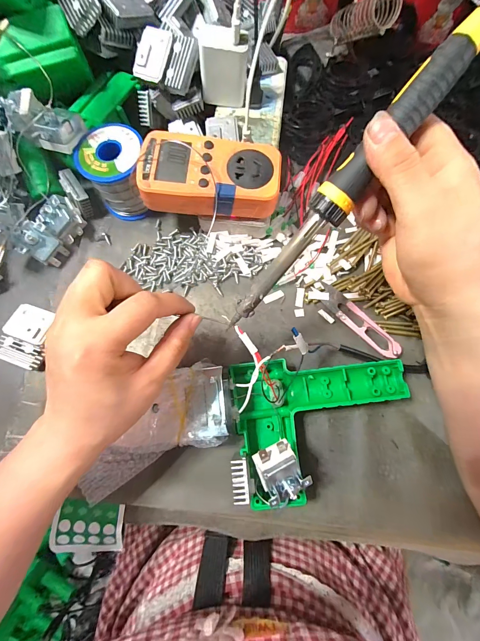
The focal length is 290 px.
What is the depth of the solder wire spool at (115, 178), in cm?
30.1
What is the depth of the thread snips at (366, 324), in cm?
28.5
